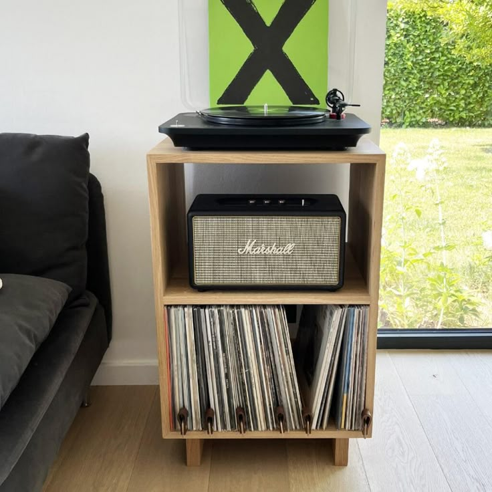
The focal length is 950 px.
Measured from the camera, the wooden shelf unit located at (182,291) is 2.2 m away.
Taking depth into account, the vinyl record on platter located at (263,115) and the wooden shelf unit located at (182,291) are 0.5 m apart.
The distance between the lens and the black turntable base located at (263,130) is 2.1 m.
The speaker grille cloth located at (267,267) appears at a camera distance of 2.2 m.
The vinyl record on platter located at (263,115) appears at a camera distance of 2.1 m.
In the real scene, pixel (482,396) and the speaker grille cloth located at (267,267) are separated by 0.8 m, point to point.
